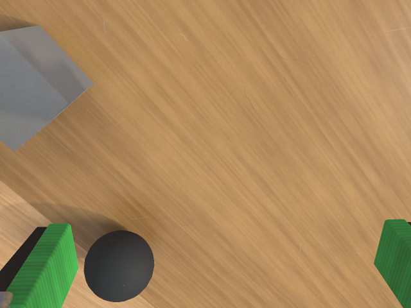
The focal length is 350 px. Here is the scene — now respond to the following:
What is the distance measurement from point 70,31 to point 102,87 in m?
0.030

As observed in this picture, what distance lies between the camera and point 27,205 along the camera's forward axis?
0.687ft

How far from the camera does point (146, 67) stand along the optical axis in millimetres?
175

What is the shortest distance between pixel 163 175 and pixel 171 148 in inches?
0.70

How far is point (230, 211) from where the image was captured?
210mm

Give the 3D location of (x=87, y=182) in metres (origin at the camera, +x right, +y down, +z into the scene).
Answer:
(-0.069, 0.017, 0.202)

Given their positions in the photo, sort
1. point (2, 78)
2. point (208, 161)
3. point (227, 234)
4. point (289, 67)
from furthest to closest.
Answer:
point (227, 234) > point (208, 161) > point (289, 67) > point (2, 78)

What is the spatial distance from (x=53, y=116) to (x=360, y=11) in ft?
0.487

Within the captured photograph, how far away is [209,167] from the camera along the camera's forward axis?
19.8 cm

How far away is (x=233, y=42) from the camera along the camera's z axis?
0.556ft

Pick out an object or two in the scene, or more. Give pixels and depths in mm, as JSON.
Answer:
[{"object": "ball", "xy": [118, 265], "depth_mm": 183}, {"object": "cube", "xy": [34, 83], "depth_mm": 142}]

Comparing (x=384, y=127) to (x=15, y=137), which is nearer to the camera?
(x=15, y=137)

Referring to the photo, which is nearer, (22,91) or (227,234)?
(22,91)

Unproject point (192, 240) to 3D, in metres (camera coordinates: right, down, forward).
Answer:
(-0.008, 0.055, 0.220)

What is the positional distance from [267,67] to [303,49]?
0.019 meters

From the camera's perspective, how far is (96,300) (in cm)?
24.2

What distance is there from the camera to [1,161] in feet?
0.645

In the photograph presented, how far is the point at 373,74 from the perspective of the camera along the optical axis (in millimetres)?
176
